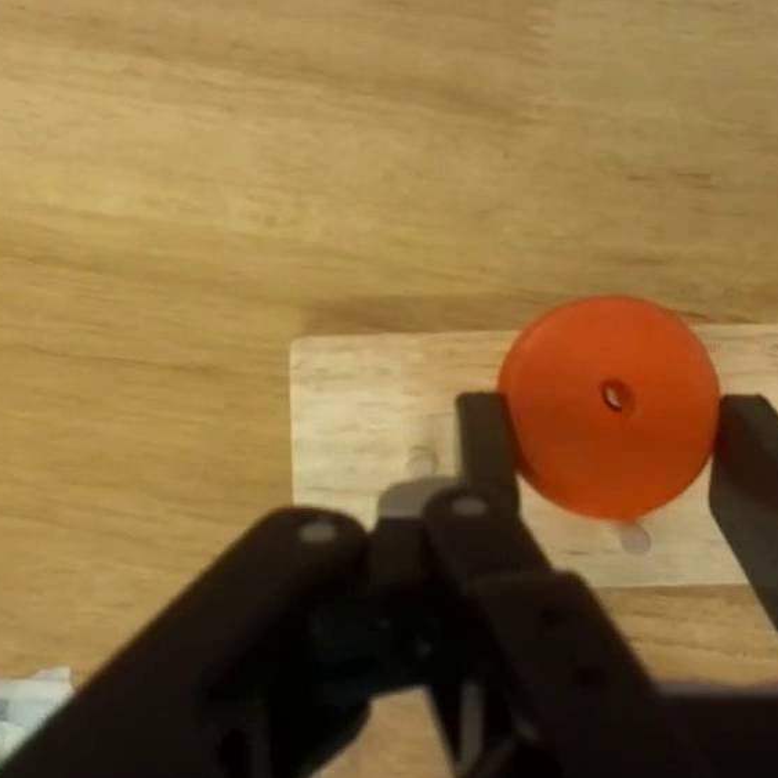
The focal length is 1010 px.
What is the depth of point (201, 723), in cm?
8.9
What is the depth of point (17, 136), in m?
0.225
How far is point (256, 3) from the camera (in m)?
0.225
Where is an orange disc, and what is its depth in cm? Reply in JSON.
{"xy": [610, 377], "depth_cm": 16.7}
